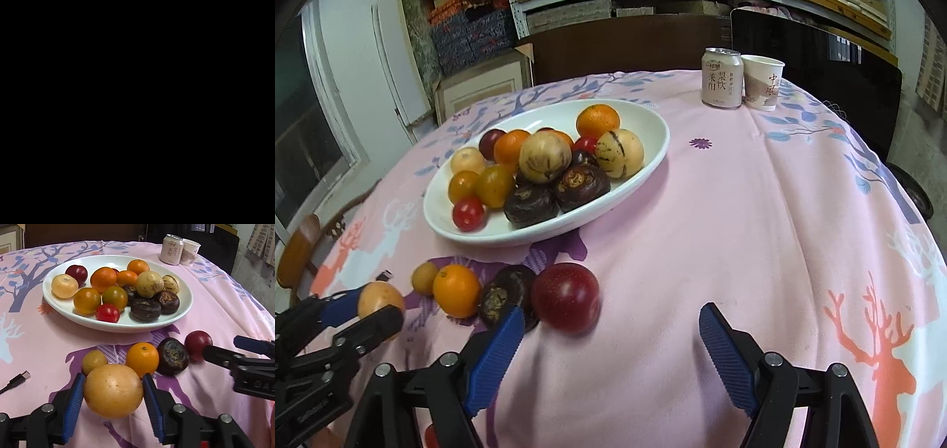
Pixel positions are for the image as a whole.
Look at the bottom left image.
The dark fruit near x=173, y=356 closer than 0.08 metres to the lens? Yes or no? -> No.
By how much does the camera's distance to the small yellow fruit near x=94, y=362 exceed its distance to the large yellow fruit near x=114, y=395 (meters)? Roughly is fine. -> Approximately 0.06 metres.
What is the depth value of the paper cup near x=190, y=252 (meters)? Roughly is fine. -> Approximately 0.46 metres.
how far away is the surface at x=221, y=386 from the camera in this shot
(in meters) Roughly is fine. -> Approximately 0.19 metres.
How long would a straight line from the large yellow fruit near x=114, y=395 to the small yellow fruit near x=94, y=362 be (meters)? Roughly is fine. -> Approximately 0.06 metres.
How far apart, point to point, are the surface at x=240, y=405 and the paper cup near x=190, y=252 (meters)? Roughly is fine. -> Approximately 0.46 metres.
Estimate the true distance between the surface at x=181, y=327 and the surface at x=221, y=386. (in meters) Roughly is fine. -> Approximately 0.11 metres.
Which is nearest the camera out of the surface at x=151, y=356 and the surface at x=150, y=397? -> The surface at x=150, y=397.
